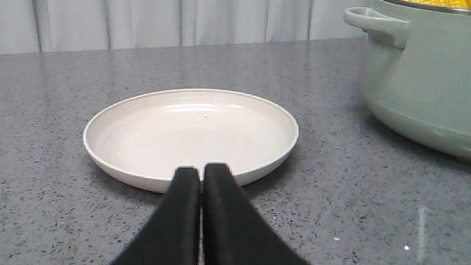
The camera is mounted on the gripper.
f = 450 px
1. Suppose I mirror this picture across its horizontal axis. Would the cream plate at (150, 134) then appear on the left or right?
left
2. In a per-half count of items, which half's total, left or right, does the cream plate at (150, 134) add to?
left
